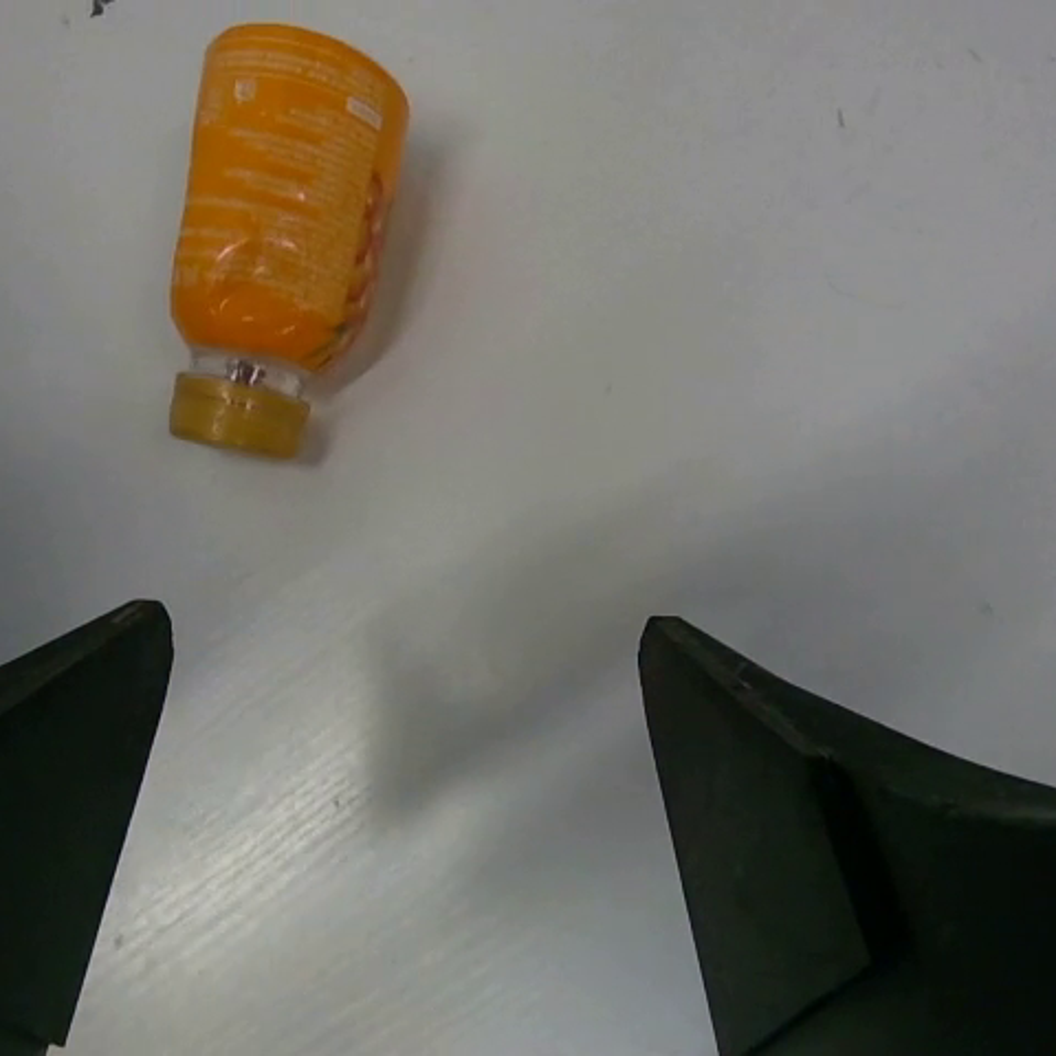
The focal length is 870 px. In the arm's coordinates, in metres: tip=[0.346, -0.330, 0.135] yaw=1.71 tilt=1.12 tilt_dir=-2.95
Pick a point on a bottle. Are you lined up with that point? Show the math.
Bottle: pixel (300, 119)
Going straight down, the gripper lands at: (456, 681)
Gap right in the image ≈ -0.038 m
Gap up in the image ≈ 0.146 m
Image right, in the arm's axes = (cos(yaw), sin(yaw)) = (cos(1.71), sin(1.71)) = (-0.139, 0.990)
Image up, in the arm's axes = (-sin(yaw), cos(yaw)) = (-0.990, -0.139)
Move = gap right × image right + gap up × image up = -0.038 × (-0.139, 0.990) + 0.146 × (-0.990, -0.139) = (-0.139, -0.058) m
Target = tip + move = (0.346, -0.330) + (-0.139, -0.058) = (0.207, -0.388) m
Distance to move = √((-0.139)² + (-0.058)²) = 0.151 m
Lined up (within 0.02 m)? 0.151 ≥ 0.02, so no
